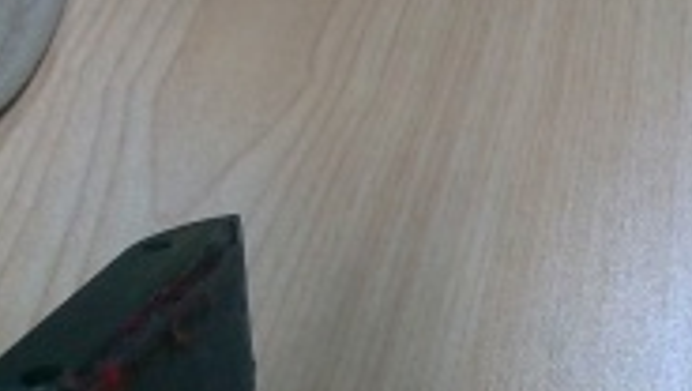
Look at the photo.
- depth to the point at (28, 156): 13.5 cm
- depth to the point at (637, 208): 12.1 cm
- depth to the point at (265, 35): 14.6 cm
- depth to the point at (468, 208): 12.4 cm
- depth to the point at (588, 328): 11.1 cm
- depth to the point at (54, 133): 13.6 cm
